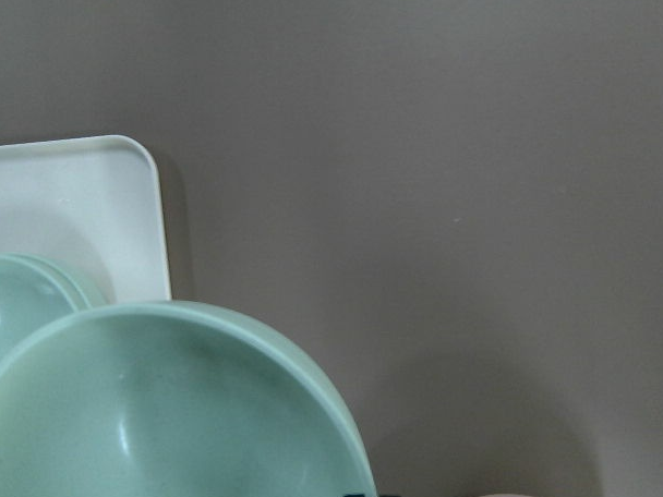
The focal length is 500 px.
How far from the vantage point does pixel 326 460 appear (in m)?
0.203

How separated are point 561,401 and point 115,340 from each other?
0.334 m

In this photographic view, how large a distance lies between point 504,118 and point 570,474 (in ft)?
0.921

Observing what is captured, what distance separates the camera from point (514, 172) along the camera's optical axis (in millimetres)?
376

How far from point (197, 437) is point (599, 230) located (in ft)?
1.032

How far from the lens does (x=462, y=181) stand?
15.03 inches

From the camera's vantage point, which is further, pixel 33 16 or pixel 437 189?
pixel 33 16

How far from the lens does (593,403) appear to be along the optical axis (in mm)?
386

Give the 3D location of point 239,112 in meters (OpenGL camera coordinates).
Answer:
(-0.073, 0.107, -0.398)

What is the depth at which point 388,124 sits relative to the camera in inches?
15.12

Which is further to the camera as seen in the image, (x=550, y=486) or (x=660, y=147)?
(x=550, y=486)

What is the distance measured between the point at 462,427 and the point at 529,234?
0.161 metres

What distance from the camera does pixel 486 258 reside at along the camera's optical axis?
1.265 feet

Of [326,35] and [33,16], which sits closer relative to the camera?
[326,35]

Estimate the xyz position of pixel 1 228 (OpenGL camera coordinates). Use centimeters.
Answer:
(-28.5, 1.7, -43.4)

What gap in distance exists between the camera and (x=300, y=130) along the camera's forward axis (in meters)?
0.393

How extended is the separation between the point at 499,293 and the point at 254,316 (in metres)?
0.195

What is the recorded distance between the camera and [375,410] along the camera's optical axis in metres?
0.409

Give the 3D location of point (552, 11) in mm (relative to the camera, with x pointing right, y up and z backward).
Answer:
(158, 170, -361)

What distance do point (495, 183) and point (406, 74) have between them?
0.106 metres

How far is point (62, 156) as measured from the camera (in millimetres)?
420
